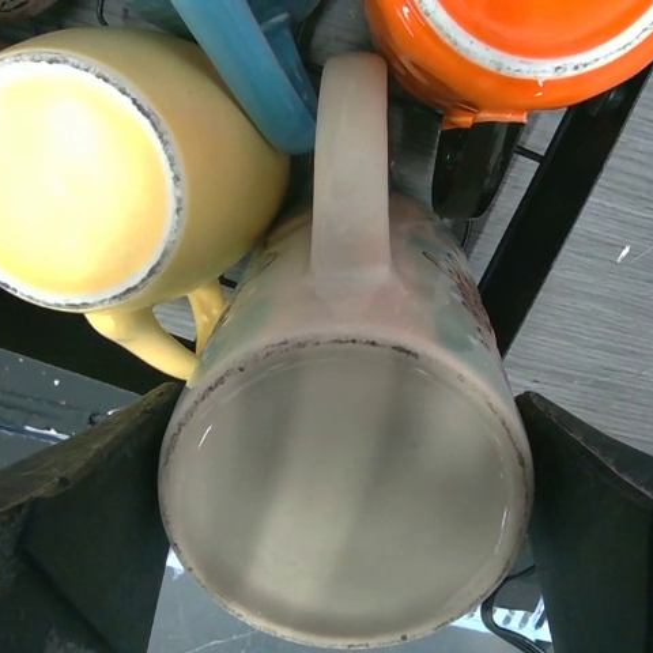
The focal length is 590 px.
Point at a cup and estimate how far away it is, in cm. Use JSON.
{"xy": [108, 173], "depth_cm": 12.7}
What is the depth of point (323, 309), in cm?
11.0
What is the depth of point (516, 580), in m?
0.32
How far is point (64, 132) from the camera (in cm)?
12.4
